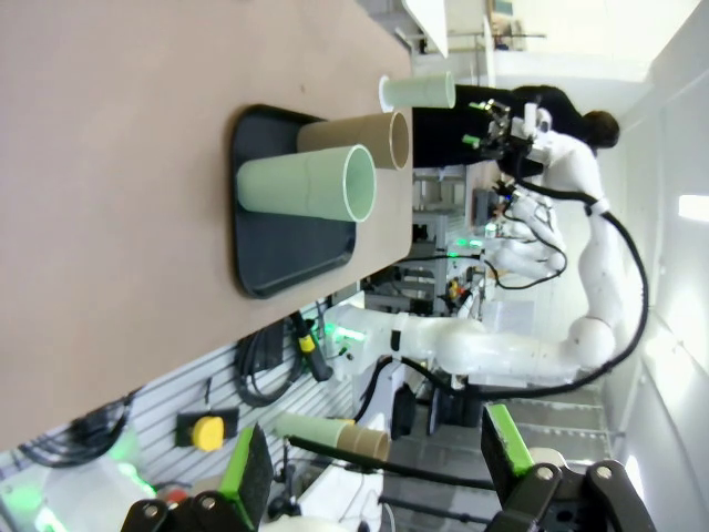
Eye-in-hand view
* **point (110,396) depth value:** 13.3 inches
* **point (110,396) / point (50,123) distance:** 10.3 inches
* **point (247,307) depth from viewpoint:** 20.9 inches
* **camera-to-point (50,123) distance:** 10.0 inches
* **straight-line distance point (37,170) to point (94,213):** 2.9 inches
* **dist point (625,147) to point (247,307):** 215.1 inches
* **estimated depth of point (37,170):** 9.9 inches
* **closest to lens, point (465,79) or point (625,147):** point (465,79)
